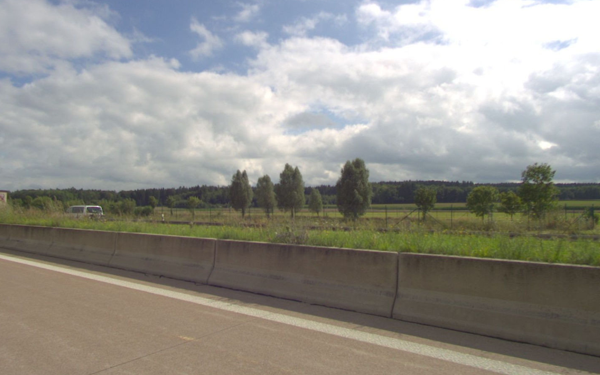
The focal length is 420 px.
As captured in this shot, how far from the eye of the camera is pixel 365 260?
232 inches

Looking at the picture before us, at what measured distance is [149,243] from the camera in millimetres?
8798

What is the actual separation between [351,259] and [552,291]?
2.30m

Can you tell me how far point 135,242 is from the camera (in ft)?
29.7

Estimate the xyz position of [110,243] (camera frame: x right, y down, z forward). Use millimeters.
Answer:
(-4601, 1325, 9721)

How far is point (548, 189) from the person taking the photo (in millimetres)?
46772

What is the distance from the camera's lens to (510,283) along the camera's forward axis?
4888 mm

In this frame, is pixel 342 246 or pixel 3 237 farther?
pixel 3 237

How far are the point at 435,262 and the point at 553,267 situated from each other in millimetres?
1189

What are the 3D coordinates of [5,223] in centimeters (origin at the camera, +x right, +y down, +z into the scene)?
(-1093, 129, 1445)

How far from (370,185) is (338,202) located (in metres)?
6.67

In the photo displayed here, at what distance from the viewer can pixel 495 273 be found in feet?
16.5

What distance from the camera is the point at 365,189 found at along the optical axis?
79.3m

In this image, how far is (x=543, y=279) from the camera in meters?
4.73

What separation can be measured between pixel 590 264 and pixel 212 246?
216 inches

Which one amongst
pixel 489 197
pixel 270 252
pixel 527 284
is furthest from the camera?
pixel 489 197

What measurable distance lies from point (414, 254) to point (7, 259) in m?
11.0

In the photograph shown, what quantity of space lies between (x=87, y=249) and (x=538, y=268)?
9752mm

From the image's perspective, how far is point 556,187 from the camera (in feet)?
156

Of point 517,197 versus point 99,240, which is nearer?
point 99,240

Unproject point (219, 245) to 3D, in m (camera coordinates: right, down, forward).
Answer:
(-1.48, 1.04, 7.55)

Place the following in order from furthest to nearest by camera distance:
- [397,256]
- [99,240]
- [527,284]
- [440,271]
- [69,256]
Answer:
[69,256] > [99,240] > [397,256] > [440,271] > [527,284]

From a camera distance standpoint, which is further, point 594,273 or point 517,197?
point 517,197
